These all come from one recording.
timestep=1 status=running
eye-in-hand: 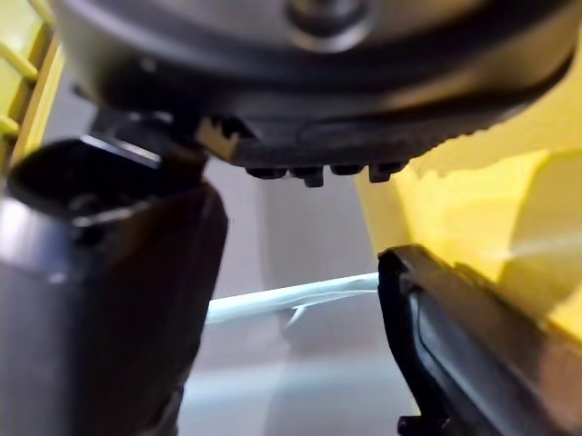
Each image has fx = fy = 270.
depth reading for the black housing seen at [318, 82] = 0.046 m.
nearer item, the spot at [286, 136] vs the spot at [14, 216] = The spot at [14, 216].
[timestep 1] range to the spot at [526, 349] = 0.060 m.
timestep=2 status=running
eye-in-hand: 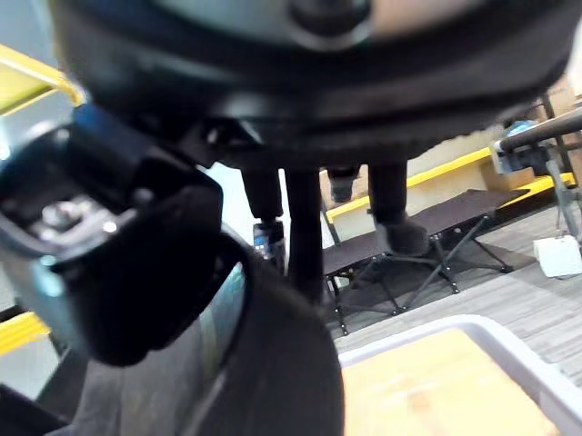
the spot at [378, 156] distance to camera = 0.066 m.
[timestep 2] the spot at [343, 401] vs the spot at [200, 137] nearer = The spot at [200, 137].
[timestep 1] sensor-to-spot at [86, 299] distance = 0.044 m.
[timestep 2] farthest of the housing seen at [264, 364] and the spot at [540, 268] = The spot at [540, 268].
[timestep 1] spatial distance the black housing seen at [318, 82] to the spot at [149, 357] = 0.067 m.
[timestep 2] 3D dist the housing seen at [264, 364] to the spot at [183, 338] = 0.024 m.
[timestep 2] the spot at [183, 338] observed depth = 0.074 m.
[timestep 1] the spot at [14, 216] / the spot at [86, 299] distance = 0.016 m.
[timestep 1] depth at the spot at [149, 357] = 0.061 m.
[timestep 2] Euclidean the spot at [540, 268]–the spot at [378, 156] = 2.014 m.
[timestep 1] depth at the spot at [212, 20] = 0.040 m.
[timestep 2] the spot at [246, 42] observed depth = 0.043 m.
